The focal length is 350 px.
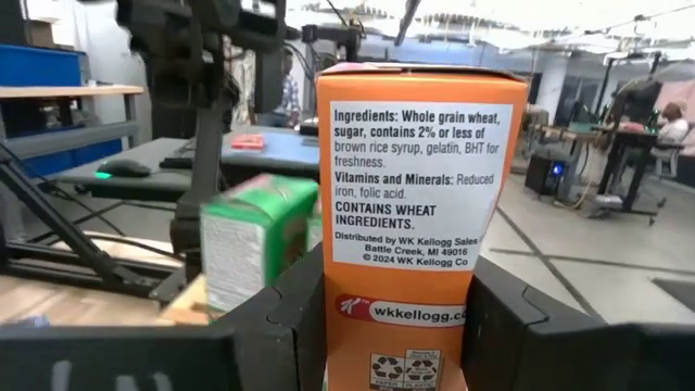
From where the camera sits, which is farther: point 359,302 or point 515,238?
point 515,238

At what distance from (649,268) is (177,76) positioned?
3.339 metres

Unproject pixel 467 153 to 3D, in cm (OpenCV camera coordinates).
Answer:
(2.3, -0.9, 6.9)

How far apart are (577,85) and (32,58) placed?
537.0cm

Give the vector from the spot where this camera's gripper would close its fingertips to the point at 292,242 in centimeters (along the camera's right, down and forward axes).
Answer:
(-4.5, 0.8, 9.3)

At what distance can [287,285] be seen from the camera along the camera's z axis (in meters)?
0.075

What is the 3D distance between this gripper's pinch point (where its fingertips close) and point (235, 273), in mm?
110

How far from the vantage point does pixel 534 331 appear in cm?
5.8

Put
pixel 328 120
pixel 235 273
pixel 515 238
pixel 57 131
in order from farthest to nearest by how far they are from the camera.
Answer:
pixel 515 238 → pixel 57 131 → pixel 235 273 → pixel 328 120

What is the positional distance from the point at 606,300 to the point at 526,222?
1215 mm

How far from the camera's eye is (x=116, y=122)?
2.742 metres

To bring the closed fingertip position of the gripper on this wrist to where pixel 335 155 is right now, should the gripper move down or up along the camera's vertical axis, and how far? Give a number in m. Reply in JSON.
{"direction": "up", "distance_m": 0.027}

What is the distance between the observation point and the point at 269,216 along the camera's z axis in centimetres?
17.9

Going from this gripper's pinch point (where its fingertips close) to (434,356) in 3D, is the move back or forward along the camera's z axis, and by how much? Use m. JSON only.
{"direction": "back", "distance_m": 0.023}

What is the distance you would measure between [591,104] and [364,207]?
543.3cm

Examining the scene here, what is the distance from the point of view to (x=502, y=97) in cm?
6.5

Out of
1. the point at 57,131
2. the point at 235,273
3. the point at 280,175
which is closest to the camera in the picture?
the point at 235,273

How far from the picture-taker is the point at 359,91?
2.63 inches

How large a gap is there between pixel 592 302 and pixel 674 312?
1.591 feet

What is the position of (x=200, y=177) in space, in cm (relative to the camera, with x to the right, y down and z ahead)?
(-22.4, -2.9, 51.5)

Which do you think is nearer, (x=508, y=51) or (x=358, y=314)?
(x=358, y=314)

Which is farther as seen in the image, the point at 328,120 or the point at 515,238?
the point at 515,238

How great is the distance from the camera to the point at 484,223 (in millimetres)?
75

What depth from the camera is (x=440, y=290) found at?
80mm

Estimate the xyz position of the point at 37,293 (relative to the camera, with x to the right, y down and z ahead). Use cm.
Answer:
(-49.2, 15.1, 54.1)

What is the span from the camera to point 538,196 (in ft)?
13.522

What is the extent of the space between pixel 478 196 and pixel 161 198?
94.2 cm
